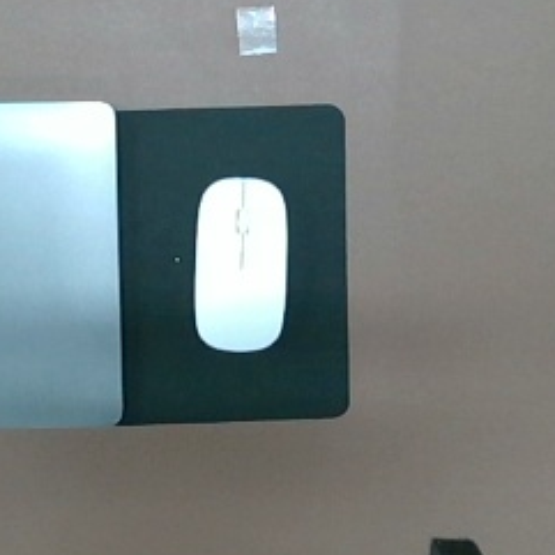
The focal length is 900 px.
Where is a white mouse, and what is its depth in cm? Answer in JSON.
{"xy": [245, 213], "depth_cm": 57.9}
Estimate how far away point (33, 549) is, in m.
0.599
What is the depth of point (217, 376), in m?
0.589
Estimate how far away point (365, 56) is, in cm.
57.5
